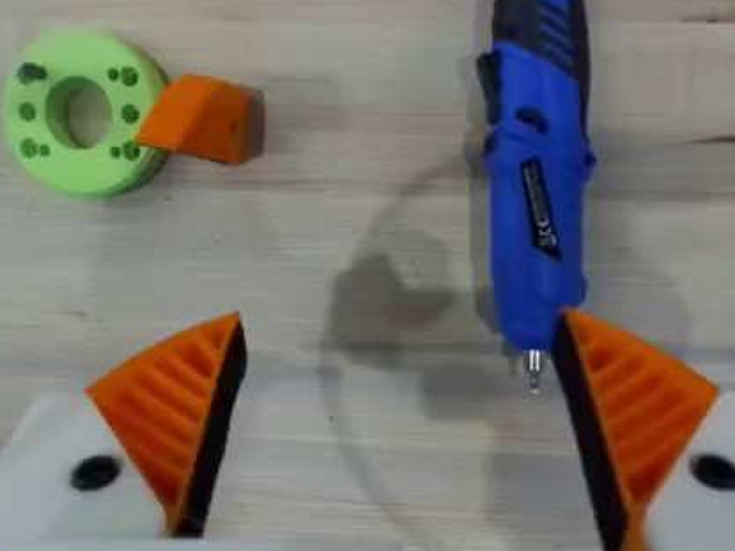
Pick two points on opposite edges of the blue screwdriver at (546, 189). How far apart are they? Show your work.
Actual size ≈ 4.5 cm
Opposite edges: (491, 192), (583, 188)
Size in the image = √((583 - 491)² + (192 - 188)²) = 92 px
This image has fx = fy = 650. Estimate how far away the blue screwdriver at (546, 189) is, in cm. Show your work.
Distance from the camera = focal length · actual size / size in the image = 650 · 4.5 / 92 = 31.8 cm
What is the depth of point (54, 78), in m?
0.34
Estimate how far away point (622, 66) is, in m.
0.34
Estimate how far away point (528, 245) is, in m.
0.31
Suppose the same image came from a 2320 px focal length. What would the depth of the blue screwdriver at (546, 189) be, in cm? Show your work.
Distance from the camera = focal length · actual size / size in the image = 2320 · 4.5 / 92 = 113.5 cm
